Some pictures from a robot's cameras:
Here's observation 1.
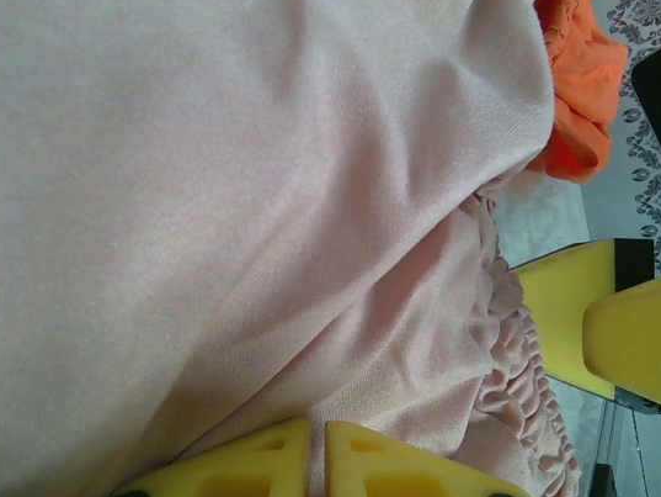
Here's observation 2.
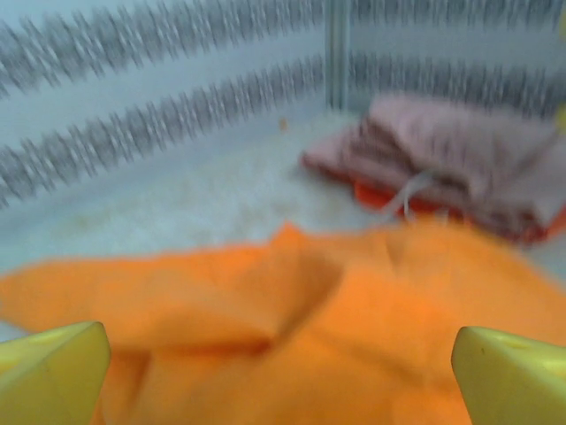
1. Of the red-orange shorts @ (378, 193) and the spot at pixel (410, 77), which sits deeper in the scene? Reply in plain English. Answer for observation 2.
Of the two, the red-orange shorts @ (378, 193) and the spot at pixel (410, 77), the farther is the spot at pixel (410, 77).
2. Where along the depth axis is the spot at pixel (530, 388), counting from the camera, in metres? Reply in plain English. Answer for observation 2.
The spot at pixel (530, 388) lies at roughly 0.067 metres from the camera.
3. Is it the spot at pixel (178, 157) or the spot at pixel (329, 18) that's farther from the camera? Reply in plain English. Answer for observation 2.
Between the spot at pixel (178, 157) and the spot at pixel (329, 18), the one lying at greater depth is the spot at pixel (329, 18).
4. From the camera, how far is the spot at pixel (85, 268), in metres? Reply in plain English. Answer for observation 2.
Relative to the camera, the spot at pixel (85, 268) sits at a depth of 0.334 metres.
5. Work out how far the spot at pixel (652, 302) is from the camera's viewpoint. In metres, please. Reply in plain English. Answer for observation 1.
The spot at pixel (652, 302) has a depth from the camera of 0.095 metres.
